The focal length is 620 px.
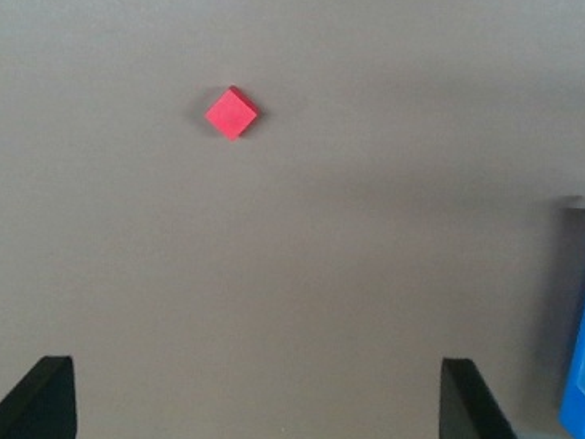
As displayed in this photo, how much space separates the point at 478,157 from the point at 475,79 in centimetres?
7.8

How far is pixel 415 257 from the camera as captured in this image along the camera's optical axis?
0.642 m

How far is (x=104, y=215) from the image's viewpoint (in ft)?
2.064

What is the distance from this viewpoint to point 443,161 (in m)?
0.610

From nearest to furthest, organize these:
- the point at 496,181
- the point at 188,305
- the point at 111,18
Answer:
the point at 111,18 → the point at 496,181 → the point at 188,305

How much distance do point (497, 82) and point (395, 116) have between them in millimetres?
103

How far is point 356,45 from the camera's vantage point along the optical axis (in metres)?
0.576

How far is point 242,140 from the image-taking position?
60.6 centimetres

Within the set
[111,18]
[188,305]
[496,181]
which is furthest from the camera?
[188,305]

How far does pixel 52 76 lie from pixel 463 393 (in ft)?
1.811

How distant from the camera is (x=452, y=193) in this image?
0.621m

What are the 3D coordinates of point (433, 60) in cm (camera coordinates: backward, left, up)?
(-58.0, -13.5, 15.2)

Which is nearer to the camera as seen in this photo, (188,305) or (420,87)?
(420,87)

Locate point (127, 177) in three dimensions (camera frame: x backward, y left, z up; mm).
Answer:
(-617, 164, 43)

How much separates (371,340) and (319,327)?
0.186ft

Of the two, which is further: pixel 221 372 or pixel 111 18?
pixel 221 372

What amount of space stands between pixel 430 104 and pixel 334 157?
0.106m

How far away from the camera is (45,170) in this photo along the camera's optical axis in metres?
0.615

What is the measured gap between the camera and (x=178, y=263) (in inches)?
25.40

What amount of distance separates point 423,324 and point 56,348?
390 mm

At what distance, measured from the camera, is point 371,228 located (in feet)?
2.077

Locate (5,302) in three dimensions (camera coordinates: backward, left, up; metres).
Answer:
(-0.659, 0.299, -0.085)

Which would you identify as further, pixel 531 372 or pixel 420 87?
pixel 531 372
